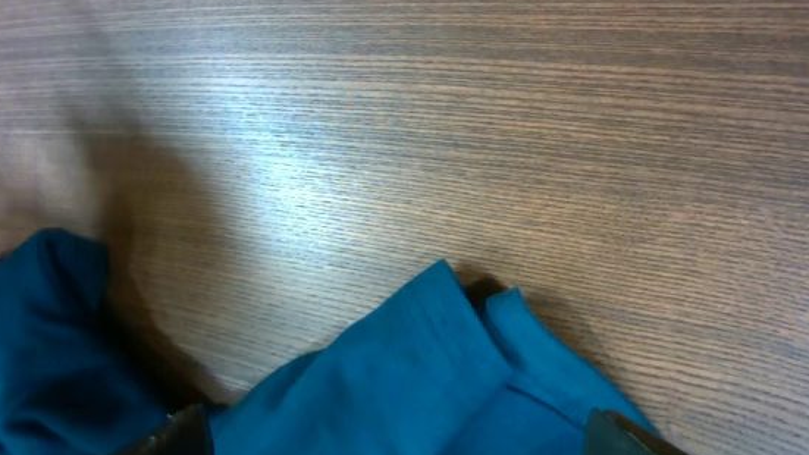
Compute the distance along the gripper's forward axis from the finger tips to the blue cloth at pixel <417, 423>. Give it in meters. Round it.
0.08 meters forward.
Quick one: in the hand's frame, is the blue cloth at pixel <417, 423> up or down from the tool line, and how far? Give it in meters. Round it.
0.07 meters down.
